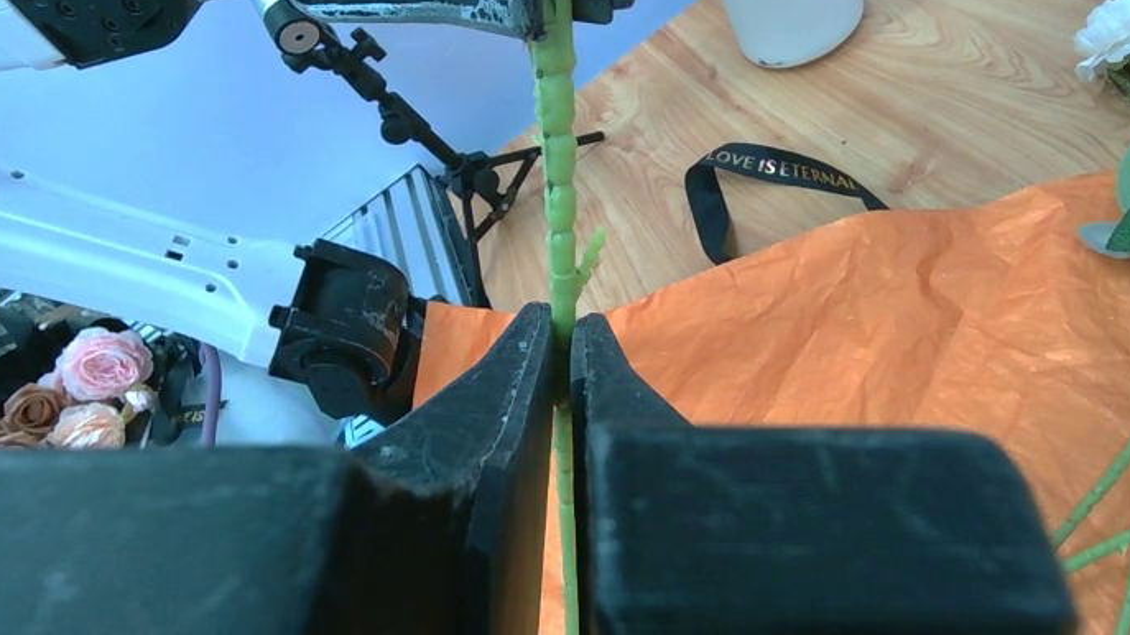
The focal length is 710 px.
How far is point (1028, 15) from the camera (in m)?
0.466
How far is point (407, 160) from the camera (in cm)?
74.6
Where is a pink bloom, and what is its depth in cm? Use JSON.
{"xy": [104, 364], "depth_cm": 69.9}
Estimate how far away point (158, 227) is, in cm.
39.4
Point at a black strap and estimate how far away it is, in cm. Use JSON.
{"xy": [782, 166], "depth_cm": 48.3}
